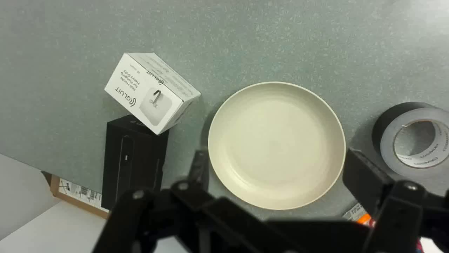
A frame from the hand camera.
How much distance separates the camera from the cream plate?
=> ~19.4 inches
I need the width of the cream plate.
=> ~9.9 inches
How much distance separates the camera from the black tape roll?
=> ~16.3 inches
